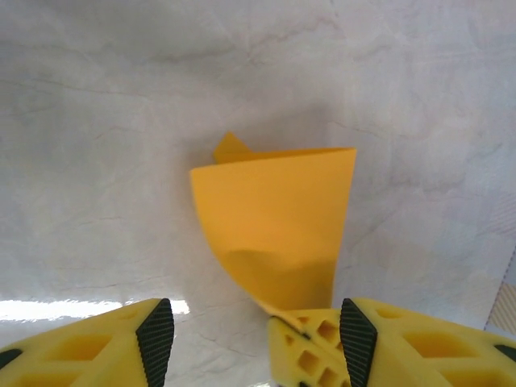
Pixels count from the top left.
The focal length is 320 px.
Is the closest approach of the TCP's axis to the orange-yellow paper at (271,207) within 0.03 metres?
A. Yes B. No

A. Yes

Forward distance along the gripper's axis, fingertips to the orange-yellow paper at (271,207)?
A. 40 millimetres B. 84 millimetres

B. 84 millimetres

